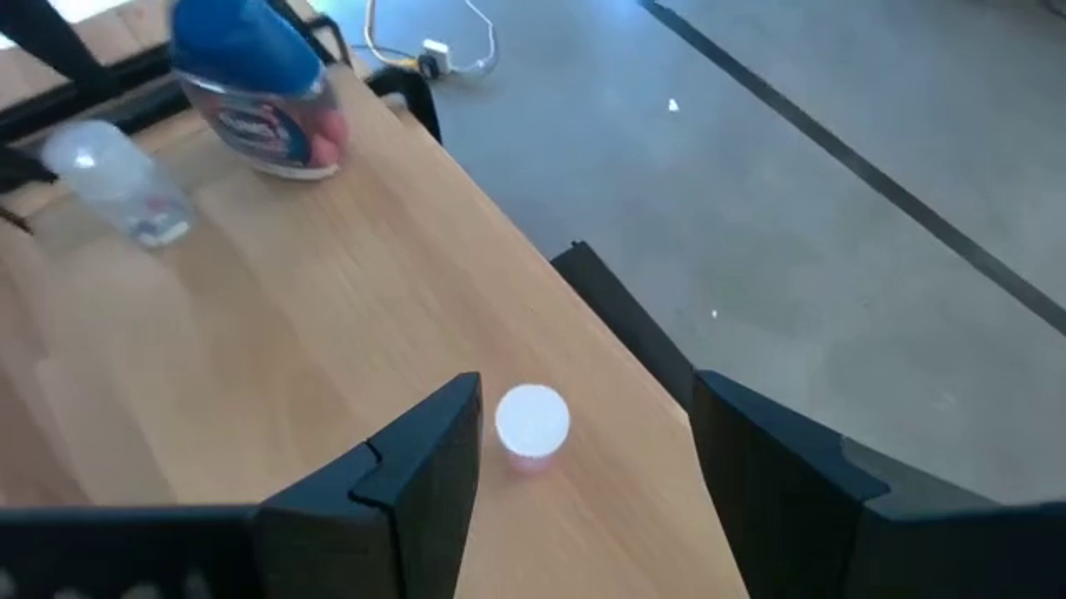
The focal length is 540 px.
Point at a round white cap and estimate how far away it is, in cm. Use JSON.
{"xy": [530, 410], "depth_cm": 19.2}
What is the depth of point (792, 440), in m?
0.07
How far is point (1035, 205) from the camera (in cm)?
156.5
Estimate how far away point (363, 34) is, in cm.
176.6
